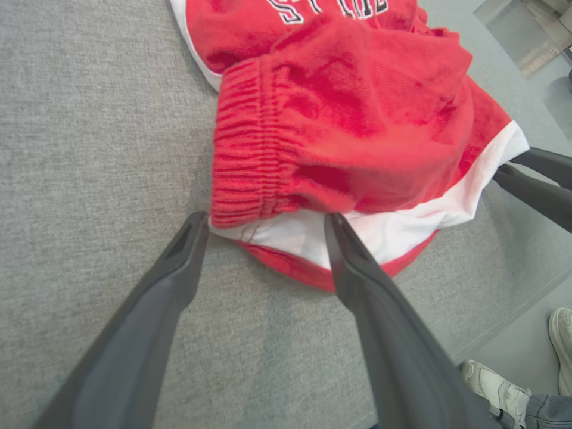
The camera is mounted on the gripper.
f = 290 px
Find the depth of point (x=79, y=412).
Approx. 4.9 centimetres.

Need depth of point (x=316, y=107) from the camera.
Approx. 10.2 centimetres.

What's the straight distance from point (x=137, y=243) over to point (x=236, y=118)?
Approx. 5.9 centimetres.

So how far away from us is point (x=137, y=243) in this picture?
Approx. 10.5 centimetres.

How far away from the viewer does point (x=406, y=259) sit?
Approx. 16.0 centimetres.

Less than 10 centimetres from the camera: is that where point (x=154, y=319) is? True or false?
True.

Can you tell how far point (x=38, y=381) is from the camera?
Approx. 8.0 centimetres.

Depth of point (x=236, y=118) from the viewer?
Approx. 9.3 centimetres.

